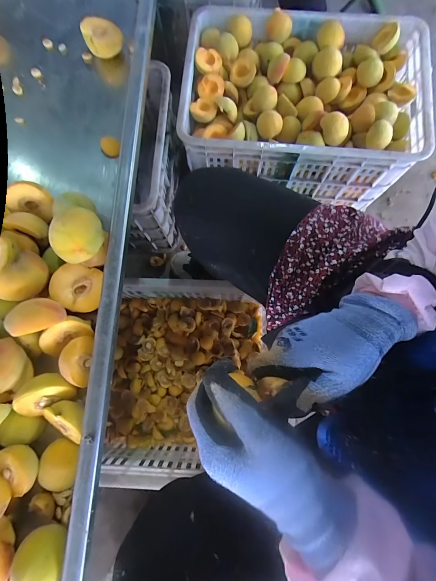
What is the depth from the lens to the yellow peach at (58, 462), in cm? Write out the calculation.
Opposite edges: (59, 438), (58, 492)
True size across the line of sight ≈ 6.3 cm
Apparent size = √((59 - 58)² + (492 - 438)²) = 54 px
Focal length ≈ 280 px
Depth = focal length · true size / apparent size = 280 · 6.3 / 54 = 32.7 cm
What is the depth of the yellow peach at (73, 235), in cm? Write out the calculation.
Opposite edges: (75, 206), (75, 263)
True size across the line of sight ≈ 6.7 cm
Apparent size = 263 - 206 = 57 px
Depth = focal length · true size / apparent size = 280 · 6.7 / 57 = 32.9 cm
